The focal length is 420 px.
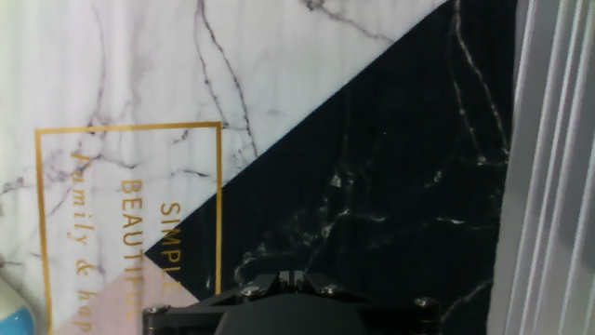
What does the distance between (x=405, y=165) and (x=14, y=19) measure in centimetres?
41.1

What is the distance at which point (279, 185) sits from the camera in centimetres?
45.0

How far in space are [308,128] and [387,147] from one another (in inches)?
3.61

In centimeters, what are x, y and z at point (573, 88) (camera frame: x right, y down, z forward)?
(31.8, -8.7, 49.2)

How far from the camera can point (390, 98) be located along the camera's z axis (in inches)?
17.95

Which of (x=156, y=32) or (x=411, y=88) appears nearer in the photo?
(x=156, y=32)

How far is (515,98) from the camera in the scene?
48.1cm

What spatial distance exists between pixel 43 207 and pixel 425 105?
1.332 ft

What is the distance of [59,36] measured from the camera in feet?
1.281

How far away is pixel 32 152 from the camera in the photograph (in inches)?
15.81

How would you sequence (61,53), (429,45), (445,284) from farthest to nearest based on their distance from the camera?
(445,284), (429,45), (61,53)

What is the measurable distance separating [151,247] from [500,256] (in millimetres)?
404

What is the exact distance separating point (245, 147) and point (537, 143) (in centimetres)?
34.0

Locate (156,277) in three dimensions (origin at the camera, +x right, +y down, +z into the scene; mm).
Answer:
(-151, 120, 442)

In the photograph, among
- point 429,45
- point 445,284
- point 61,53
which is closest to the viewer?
point 61,53

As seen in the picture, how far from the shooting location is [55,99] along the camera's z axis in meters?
0.398

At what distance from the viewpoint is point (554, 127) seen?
49.7 cm

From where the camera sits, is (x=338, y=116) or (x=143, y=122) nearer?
(x=143, y=122)

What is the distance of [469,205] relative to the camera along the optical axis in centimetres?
49.2

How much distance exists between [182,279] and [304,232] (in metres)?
0.139

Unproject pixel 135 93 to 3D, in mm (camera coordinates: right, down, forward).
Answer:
(-160, -68, 410)

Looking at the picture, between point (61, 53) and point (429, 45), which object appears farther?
point (429, 45)

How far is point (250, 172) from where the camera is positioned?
0.442m
